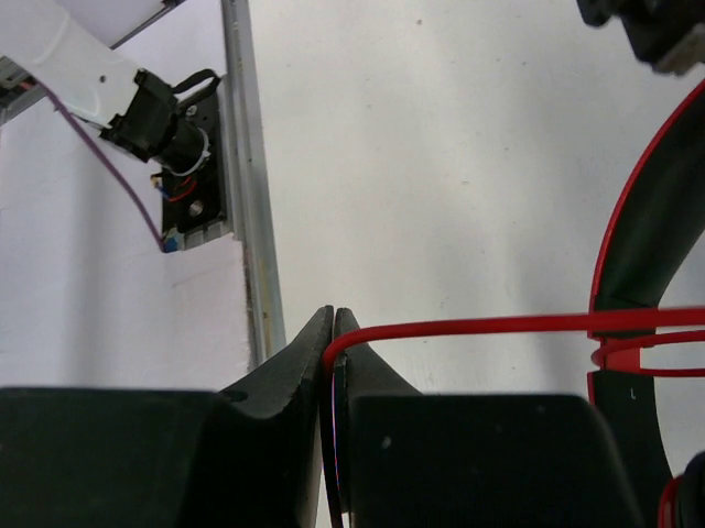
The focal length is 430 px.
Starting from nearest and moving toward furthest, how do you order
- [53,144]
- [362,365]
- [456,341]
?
[362,365] < [456,341] < [53,144]

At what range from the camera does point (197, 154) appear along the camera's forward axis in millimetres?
513

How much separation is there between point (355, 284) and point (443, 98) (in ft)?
0.655

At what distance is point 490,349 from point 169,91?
16.06 inches

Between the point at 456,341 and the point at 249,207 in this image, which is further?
the point at 249,207

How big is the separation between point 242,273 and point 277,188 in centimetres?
10.1

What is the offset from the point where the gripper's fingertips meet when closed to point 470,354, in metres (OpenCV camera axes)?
(0.100, 0.051, 0.195)

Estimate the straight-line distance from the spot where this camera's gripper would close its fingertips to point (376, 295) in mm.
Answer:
245

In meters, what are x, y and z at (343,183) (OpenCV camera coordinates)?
(-0.010, -0.089, 0.442)

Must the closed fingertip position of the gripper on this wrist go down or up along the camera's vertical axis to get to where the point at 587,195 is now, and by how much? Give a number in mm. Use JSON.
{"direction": "up", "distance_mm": 76}

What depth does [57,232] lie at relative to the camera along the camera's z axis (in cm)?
65.2

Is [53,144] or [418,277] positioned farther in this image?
[53,144]

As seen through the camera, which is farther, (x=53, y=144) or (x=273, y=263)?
(x=53, y=144)

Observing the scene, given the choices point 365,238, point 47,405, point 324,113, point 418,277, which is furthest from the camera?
point 324,113

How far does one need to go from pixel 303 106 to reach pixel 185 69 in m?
0.235

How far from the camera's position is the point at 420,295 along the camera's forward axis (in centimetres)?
37.5

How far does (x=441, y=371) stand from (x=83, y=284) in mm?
508

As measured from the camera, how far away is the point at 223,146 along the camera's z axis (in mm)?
527

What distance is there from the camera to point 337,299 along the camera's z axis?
0.409 meters

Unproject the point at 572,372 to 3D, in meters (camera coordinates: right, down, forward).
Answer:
(0.159, 0.074, 0.310)

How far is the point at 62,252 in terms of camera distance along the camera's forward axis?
0.632 metres

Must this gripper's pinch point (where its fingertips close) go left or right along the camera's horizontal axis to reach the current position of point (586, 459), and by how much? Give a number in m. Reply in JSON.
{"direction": "right", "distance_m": 0.023}

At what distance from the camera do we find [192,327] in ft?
1.568

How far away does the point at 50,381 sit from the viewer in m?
0.566

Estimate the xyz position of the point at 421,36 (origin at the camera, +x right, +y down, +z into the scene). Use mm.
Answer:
(72, -244, 448)

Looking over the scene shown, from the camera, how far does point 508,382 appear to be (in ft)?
1.072

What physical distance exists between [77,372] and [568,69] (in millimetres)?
645
